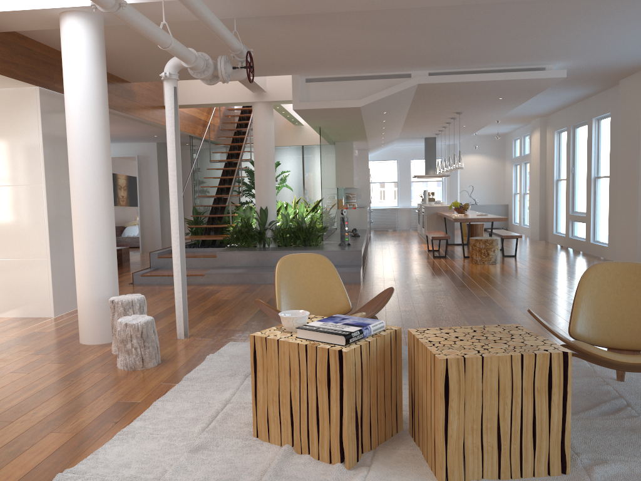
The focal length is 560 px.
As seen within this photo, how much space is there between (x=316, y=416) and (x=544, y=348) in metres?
1.00

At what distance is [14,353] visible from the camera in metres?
4.30

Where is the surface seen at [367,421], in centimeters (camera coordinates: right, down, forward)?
(21, 80, 246)

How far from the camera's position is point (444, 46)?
233 inches

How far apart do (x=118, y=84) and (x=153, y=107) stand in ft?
3.60

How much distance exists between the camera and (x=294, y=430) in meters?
2.51

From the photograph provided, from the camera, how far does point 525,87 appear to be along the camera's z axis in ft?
24.6

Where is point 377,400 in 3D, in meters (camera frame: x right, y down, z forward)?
(0.26, 0.73, 2.53)

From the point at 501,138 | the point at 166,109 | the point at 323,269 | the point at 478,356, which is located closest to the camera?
the point at 478,356

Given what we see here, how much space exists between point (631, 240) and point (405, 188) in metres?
9.43

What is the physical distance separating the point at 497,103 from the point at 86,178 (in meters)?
6.60

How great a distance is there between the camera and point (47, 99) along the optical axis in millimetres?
5516

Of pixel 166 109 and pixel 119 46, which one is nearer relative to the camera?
pixel 166 109

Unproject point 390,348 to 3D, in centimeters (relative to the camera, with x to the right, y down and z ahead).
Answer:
(33, 51, 262)

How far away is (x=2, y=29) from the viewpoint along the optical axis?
15.4 feet

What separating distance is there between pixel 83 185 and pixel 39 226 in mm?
1484

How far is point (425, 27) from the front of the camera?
5221 millimetres

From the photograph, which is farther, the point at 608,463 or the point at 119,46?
the point at 119,46

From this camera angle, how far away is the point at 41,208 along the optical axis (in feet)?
18.0

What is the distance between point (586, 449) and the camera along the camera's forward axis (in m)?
2.48

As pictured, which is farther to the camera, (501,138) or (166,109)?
(501,138)

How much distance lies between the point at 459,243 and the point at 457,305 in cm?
681

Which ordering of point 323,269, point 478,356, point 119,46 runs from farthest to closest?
point 119,46
point 323,269
point 478,356
